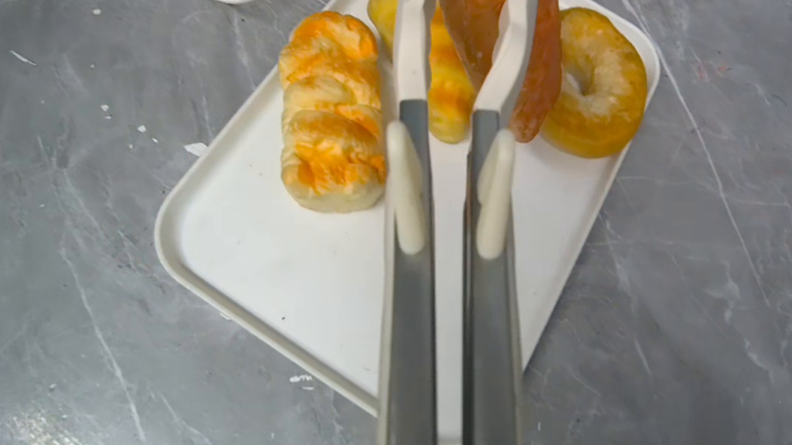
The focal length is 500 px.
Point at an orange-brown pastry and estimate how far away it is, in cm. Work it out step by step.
Location: (332, 158)
Edge pixels: (330, 12), (334, 211)
Size in the image = √((334 − 330)² + (211 − 12)²) = 199 px
True size ≈ 11.2 cm
Distance from the camera = focal length × true size ÷ size in the image = 500 × 11.2 ÷ 199 = 28.1 cm
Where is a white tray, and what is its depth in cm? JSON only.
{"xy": [282, 264], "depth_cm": 29.4}
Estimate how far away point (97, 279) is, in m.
0.282
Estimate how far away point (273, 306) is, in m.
0.286
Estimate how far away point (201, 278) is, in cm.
28.6
